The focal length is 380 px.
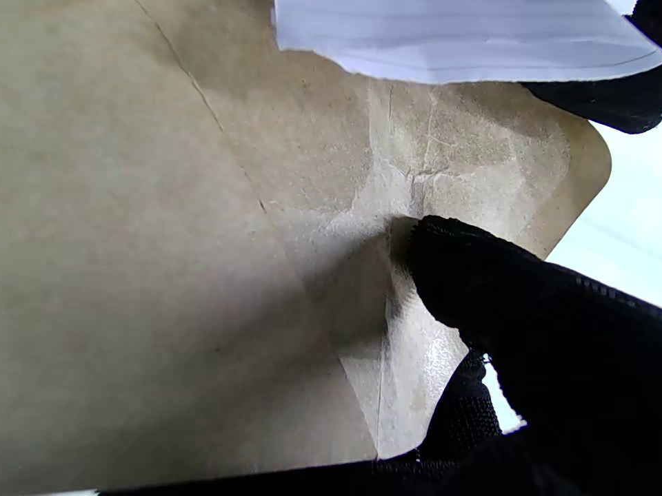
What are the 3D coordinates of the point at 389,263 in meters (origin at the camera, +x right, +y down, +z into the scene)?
(0.018, 0.005, 0.114)

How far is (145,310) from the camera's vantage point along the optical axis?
88 mm

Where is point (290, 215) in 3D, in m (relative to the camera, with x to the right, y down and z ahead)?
(-0.011, -0.009, 0.107)

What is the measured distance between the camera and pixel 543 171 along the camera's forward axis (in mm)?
150

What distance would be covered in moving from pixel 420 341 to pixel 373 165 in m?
0.057

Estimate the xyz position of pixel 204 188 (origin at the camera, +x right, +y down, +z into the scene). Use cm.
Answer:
(-3.1, -1.5, 9.7)

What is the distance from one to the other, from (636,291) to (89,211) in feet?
2.194

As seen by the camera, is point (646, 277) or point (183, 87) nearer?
point (183, 87)

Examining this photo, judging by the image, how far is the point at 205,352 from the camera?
92 mm

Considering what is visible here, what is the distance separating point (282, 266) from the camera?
0.342 ft

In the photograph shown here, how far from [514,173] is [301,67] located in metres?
0.091

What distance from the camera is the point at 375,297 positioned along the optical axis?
11.1 cm

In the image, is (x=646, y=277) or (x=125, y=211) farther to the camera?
(x=646, y=277)

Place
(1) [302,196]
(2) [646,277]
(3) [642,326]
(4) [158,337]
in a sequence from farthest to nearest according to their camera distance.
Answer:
1. (2) [646,277]
2. (1) [302,196]
3. (4) [158,337]
4. (3) [642,326]

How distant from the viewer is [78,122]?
86 mm

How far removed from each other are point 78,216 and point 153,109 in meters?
0.030

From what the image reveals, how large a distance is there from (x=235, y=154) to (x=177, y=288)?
0.122 ft

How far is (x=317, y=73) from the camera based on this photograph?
11.1cm

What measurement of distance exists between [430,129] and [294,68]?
0.051 meters

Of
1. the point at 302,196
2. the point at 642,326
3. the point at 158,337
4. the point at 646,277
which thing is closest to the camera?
the point at 642,326

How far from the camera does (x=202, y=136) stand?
97 millimetres

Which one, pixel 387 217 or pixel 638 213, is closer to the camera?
pixel 387 217

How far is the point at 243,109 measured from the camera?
10.4 centimetres
